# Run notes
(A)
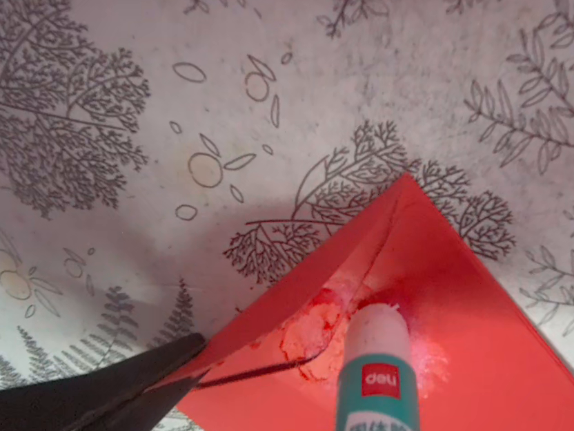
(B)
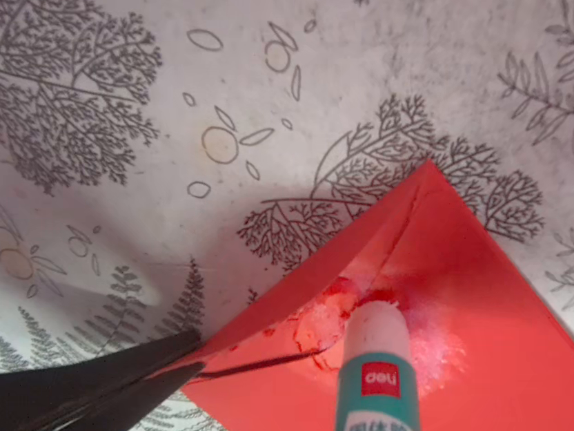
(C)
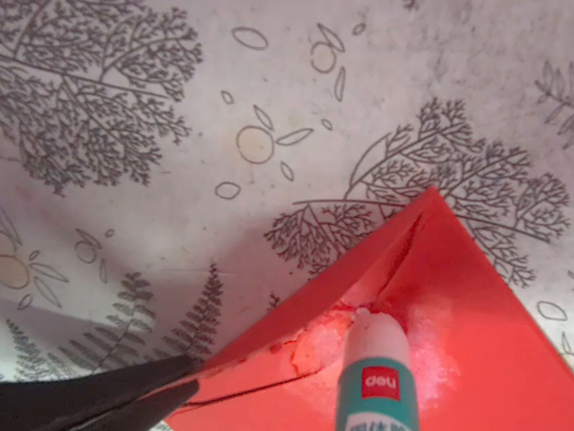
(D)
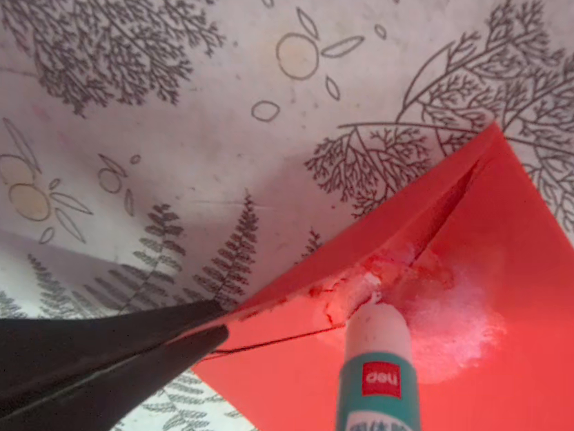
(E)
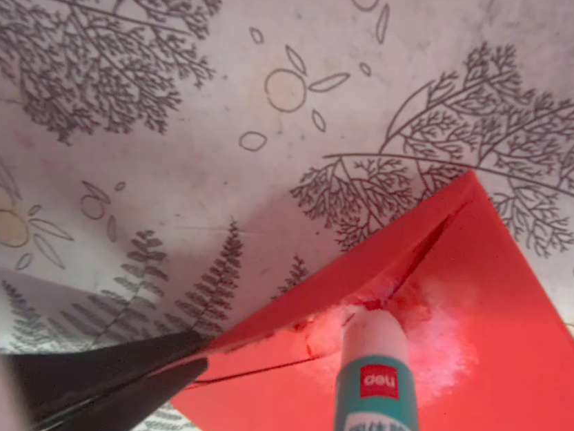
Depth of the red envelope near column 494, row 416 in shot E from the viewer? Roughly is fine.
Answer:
about 132 mm
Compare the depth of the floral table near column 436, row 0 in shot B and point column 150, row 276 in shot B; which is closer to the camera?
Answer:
the floral table near column 436, row 0 in shot B
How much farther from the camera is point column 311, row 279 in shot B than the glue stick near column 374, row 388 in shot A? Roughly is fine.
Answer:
33 mm
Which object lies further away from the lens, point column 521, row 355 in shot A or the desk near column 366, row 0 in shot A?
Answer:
point column 521, row 355 in shot A
